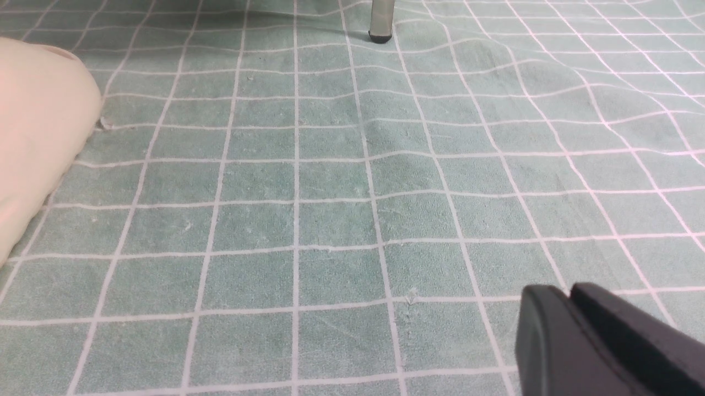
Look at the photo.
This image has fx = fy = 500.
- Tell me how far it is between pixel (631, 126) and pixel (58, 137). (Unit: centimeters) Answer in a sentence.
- The distance is about 39.6 cm.
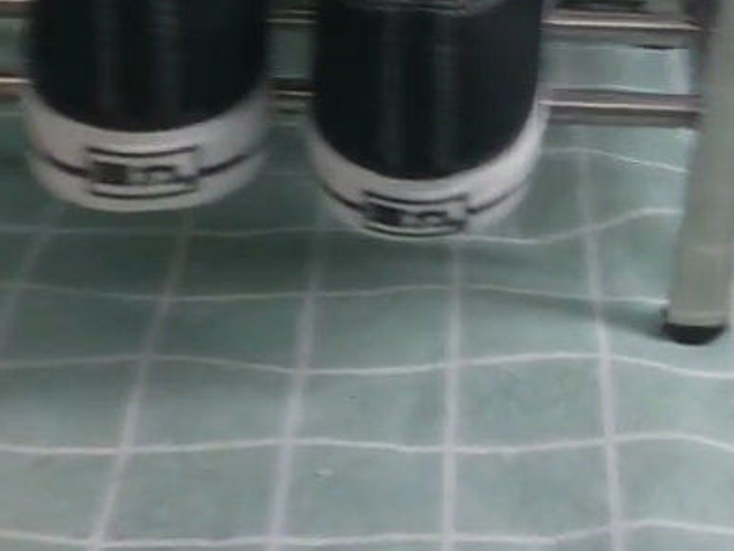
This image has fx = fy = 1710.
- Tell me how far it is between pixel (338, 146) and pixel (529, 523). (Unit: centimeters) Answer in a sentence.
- The distance is about 12.0 cm.
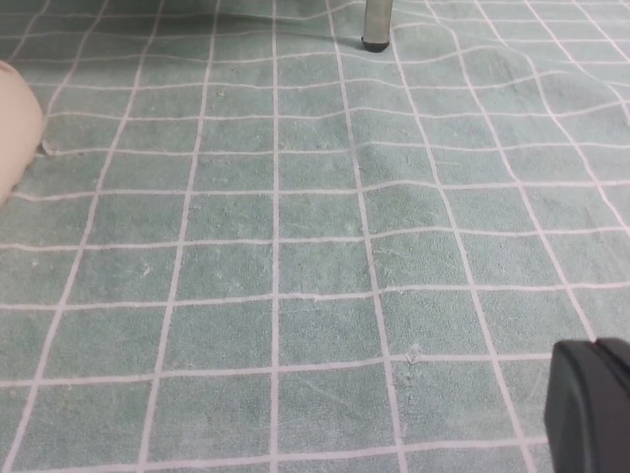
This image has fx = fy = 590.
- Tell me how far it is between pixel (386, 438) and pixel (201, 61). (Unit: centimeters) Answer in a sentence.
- The distance is about 32.7 cm.
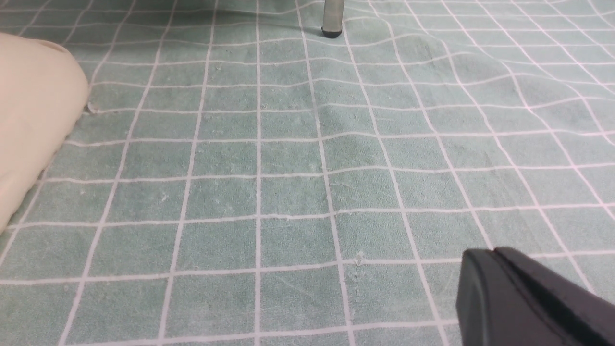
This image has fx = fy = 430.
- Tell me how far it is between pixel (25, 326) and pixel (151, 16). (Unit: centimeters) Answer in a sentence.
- The distance is about 37.4 cm.
